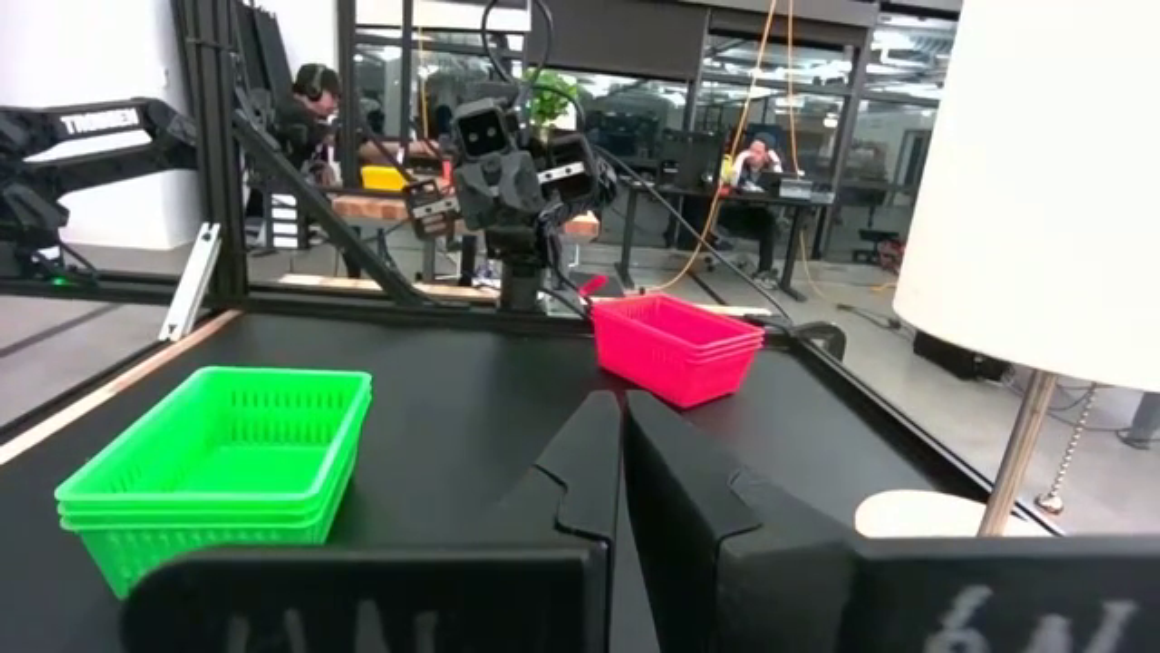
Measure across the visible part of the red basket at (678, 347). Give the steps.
True span: about 16.2 cm
Edge pixels: (595, 324), (744, 375)
Span in the image = sqrt((744 - 595)^2 + (375 - 324)^2) = 157 px
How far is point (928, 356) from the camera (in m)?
3.529
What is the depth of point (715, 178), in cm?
426.5
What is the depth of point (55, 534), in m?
0.331
